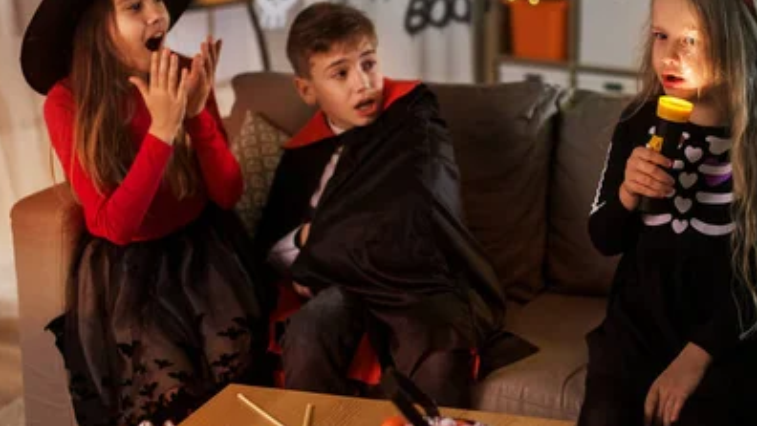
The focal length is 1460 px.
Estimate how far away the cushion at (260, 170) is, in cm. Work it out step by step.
Endpoints: (249, 110), (250, 234)
Real size ≈ 24.9 cm
Size in the image = √((250 − 249)² + (234 − 110)²) = 124 px
Distance from the camera = focal length × real size ÷ size in the image = 1460 × 24.9 ÷ 124 = 293.2 cm
